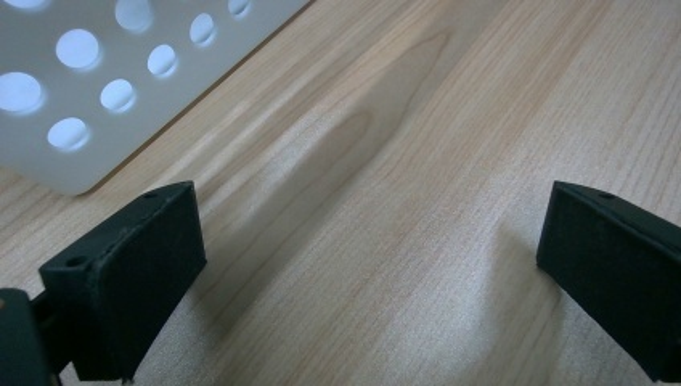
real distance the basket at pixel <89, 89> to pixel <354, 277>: 90 mm
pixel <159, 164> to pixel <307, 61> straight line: 63 mm
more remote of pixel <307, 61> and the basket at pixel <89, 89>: Pixel <307, 61>
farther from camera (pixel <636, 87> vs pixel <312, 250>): Pixel <636, 87>
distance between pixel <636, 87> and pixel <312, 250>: 129 mm
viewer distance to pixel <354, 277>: 97 mm
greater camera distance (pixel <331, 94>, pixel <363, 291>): Pixel <331, 94>
